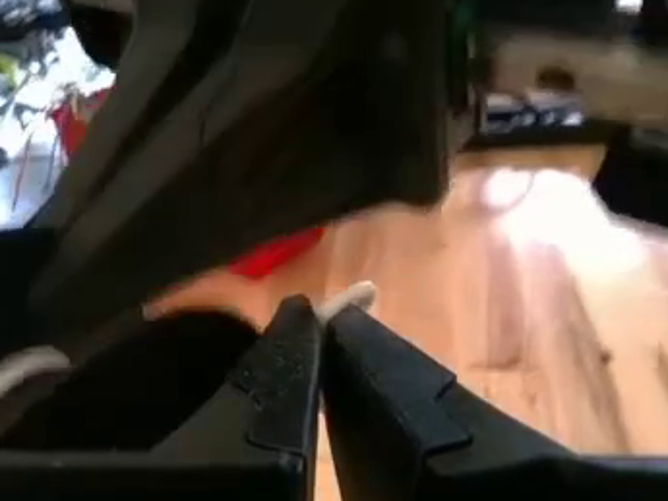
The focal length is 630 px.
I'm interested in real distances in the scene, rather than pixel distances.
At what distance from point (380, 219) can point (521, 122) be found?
20.1 centimetres

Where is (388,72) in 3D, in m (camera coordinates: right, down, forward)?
(0.009, -0.032, 0.112)

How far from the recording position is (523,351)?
399 millimetres

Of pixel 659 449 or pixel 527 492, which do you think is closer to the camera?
pixel 527 492

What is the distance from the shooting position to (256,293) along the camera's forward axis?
1.549 feet

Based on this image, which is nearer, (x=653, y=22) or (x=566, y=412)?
(x=653, y=22)

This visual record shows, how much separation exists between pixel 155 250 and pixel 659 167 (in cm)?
9.3

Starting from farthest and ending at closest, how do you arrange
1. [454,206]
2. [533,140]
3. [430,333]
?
[533,140]
[454,206]
[430,333]

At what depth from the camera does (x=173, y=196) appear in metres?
0.100

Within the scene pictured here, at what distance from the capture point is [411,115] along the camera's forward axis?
11.7cm

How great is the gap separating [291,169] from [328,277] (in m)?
0.367

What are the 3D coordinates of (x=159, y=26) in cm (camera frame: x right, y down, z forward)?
(-3.4, -4.3, 11.6)

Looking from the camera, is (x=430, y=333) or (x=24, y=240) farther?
(x=430, y=333)

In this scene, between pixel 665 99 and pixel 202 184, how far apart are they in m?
0.075

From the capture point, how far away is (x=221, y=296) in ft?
1.550

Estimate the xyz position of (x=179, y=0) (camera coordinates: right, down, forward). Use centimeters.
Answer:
(-2.9, -4.8, 11.4)

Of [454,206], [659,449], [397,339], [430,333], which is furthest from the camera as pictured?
[454,206]

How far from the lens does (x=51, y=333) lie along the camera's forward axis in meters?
0.096

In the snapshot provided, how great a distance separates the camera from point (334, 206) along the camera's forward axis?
130 mm

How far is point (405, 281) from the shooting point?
470 mm

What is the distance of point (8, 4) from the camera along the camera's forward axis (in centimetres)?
220.0

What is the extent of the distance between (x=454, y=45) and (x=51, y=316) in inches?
3.22

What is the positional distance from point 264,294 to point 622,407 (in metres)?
0.237
